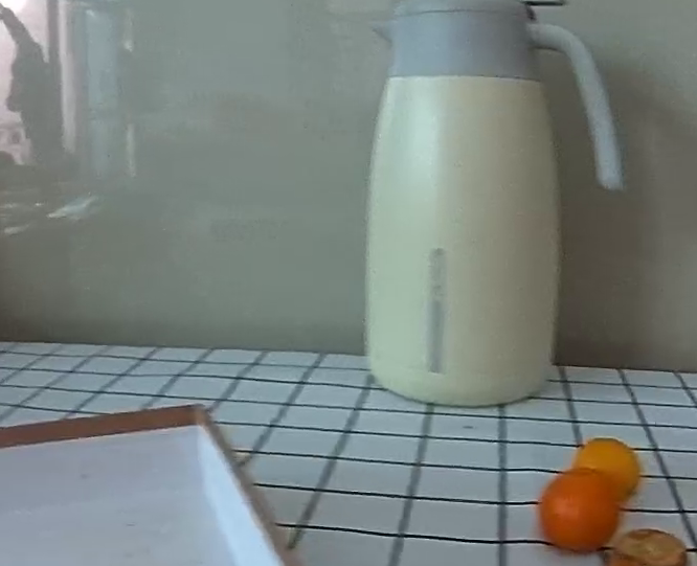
<question>For this image, is point <184, 352> less than 0.5 metres away from the camera? Yes or no?</question>
<answer>no</answer>
<question>How much distance lies between point <184, 352> and point <674, 504>, point to point (meters)? Just the number.</question>
<answer>0.411</answer>
<question>Point <589, 359> to point <182, 551>, how far (meters)? Just the number.</question>
<answer>0.413</answer>
<question>Distance of point <169, 382> from the lens (meters)? Just the number.</question>
<answer>0.566</answer>
<question>How far away from the viewer does point <182, 551> sit (meters)? Just the number.</question>
<answer>0.327</answer>
<question>Range to point <674, 504> (meters)? Just the number.</question>
<answer>0.370</answer>
